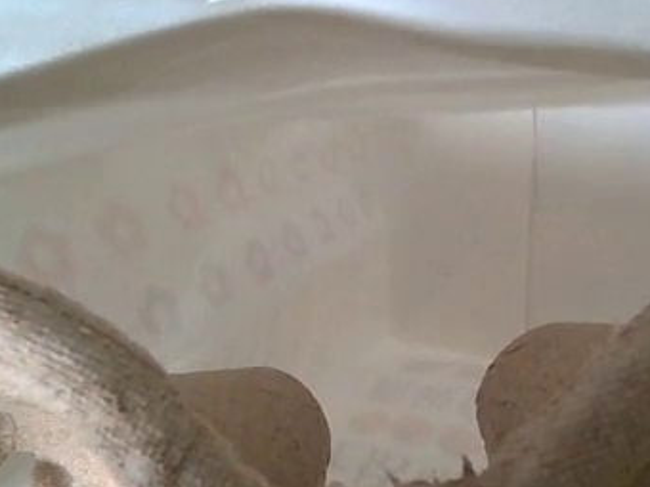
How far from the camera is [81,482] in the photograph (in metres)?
0.115

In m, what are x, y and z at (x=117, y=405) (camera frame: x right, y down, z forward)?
(-0.019, 0.015, 0.069)

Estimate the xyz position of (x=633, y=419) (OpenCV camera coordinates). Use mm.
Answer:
(27, 15, 61)

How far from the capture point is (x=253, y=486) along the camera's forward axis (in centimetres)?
6.6

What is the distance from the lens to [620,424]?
61 mm

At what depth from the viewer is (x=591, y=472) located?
0.061 m

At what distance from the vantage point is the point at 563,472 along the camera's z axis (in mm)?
61

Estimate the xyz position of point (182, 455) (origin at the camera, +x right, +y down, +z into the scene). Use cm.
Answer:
(-1.3, 1.9, 6.7)

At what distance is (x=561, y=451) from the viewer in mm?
62

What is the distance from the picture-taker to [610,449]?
0.061m

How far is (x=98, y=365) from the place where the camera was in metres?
0.071

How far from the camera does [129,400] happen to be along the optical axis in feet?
0.226
